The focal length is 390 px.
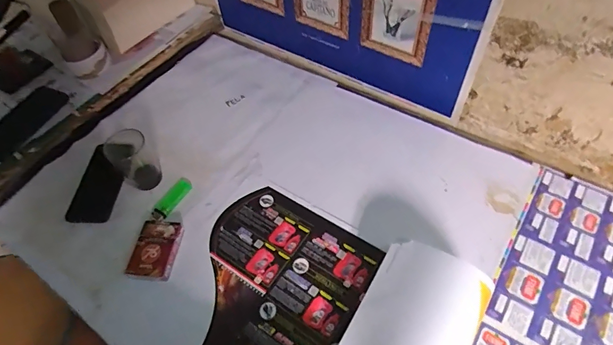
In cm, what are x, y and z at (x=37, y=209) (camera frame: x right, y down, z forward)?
(-46.4, 6.4, 66.7)

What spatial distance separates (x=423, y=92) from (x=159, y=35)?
0.594m

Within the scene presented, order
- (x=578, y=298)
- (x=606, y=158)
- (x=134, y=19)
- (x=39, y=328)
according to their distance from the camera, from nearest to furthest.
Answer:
(x=578, y=298)
(x=606, y=158)
(x=39, y=328)
(x=134, y=19)

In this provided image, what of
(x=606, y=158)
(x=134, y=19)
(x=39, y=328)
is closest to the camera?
(x=606, y=158)

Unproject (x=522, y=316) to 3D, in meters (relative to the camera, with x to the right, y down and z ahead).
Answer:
(0.285, 0.191, 0.510)

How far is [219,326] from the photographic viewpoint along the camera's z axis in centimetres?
53.4

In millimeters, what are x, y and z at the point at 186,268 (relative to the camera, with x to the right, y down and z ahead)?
(-182, 146, 584)

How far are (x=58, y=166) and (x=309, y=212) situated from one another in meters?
0.489

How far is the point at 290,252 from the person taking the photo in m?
0.589

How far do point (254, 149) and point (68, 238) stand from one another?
0.335 meters

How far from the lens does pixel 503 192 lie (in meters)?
0.612

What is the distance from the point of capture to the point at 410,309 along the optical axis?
45.9cm

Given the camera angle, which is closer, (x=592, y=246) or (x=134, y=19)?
(x=592, y=246)

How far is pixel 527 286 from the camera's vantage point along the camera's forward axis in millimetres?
531

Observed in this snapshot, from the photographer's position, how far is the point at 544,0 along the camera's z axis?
0.490 metres

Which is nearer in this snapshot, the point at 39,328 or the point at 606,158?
the point at 606,158

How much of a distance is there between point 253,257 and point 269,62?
446 millimetres

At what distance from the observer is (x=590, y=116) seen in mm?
564

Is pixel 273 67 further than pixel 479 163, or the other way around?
pixel 273 67

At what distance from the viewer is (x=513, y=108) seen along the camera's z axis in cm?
62.4

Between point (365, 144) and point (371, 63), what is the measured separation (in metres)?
0.170

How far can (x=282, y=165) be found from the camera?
690 mm

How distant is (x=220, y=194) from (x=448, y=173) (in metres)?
0.384
